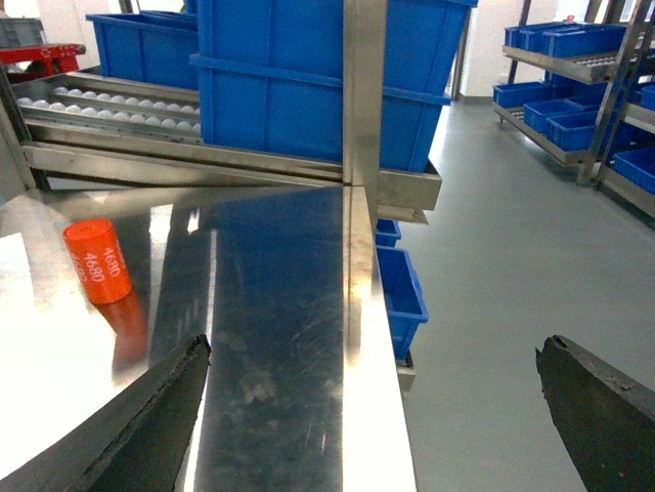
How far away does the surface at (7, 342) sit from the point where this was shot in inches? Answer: around 16 inches
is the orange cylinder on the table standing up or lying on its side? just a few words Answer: standing up
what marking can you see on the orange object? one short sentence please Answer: it has the number 4680 printed on it in white, more than once.
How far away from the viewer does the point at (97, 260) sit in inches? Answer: around 17 inches
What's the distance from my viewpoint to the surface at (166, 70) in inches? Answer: around 46 inches
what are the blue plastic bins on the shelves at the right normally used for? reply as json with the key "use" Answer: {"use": "storing and sorting parts or other items"}
